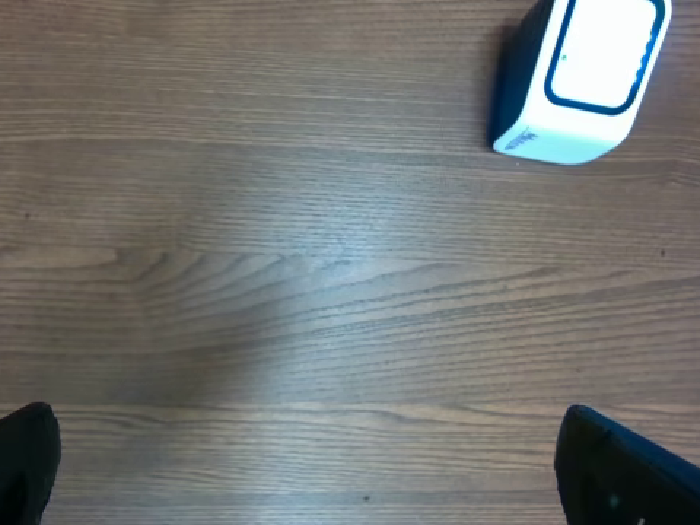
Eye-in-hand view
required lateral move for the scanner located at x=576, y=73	right
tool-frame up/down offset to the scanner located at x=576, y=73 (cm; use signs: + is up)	4.6
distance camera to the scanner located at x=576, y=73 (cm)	34.4
